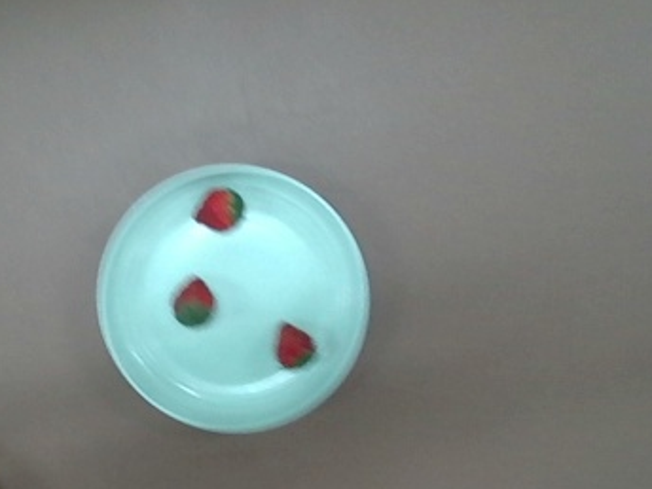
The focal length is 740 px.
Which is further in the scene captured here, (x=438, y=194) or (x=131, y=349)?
(x=438, y=194)

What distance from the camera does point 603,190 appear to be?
1.964ft

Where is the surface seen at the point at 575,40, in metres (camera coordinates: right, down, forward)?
(0.182, -0.149, 0.592)

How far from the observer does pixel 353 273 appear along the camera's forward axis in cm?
55.3

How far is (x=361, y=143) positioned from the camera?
1.876 feet

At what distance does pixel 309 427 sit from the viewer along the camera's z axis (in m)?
0.572

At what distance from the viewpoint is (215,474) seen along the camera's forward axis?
56.3 cm

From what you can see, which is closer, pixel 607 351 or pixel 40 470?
pixel 40 470

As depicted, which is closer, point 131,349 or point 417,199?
point 131,349

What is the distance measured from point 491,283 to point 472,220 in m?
0.051

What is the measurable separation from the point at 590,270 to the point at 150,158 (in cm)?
34.8

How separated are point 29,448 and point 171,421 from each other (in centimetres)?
11.5

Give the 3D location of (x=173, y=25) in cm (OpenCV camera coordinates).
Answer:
(-11.3, -16.1, 54.9)

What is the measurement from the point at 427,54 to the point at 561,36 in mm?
101

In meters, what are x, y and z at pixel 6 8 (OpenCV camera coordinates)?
(-0.234, -0.174, 0.531)

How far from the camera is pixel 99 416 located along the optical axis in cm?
54.8

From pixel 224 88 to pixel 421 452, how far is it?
32.1cm

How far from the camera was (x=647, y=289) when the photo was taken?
0.606m

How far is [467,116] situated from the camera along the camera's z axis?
58.2 cm

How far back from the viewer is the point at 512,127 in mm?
588

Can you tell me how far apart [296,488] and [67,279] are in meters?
0.244
